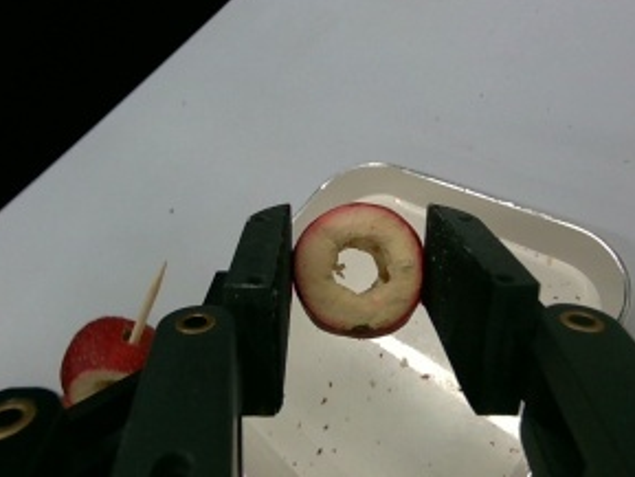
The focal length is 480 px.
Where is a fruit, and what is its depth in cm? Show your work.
Position in the image: (361, 227)
Opposite edges: (359, 203), (359, 337)
Size in pixels = 337 − 203 = 134 px
Physical size ≈ 2.3 cm
Distance from the camera = focal length × physical size ÷ size in pixels = 480 × 2.3 ÷ 134 = 8.2 cm
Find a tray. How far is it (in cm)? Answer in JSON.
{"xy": [374, 418], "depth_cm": 18.6}
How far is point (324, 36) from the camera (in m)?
0.400
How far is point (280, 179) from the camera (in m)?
0.307
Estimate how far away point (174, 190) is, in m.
0.352
